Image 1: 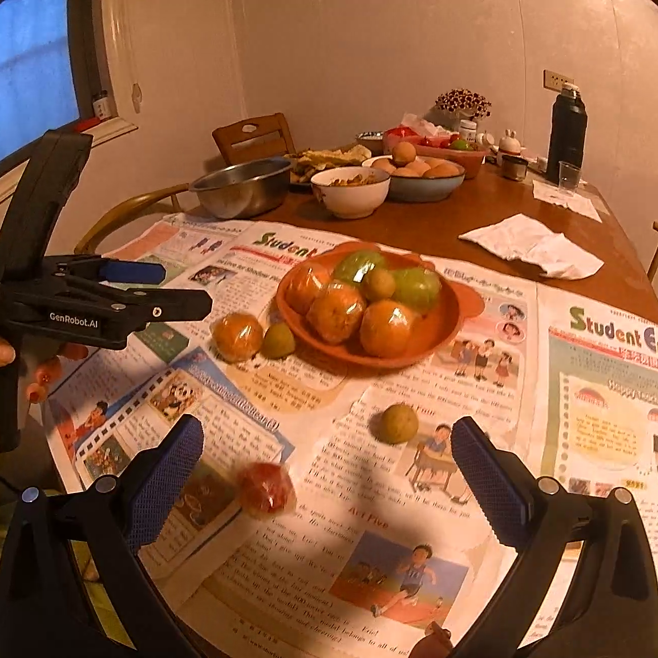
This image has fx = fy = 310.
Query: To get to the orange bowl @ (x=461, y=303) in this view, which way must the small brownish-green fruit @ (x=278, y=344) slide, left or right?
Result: right
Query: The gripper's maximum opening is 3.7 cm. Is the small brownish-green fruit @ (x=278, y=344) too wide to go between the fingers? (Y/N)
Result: N
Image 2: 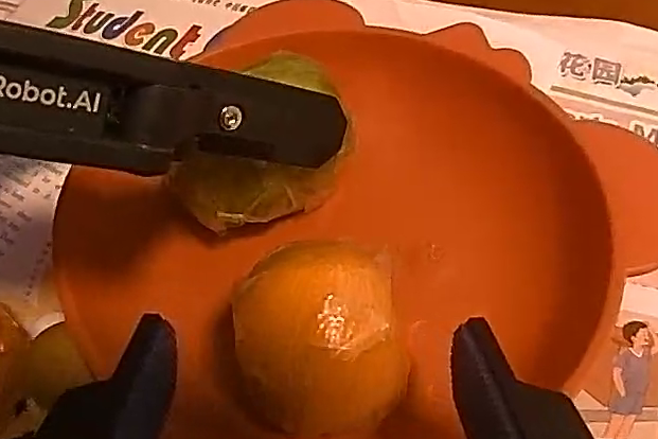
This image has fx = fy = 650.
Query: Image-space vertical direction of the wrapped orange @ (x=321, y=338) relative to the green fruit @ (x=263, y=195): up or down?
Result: down
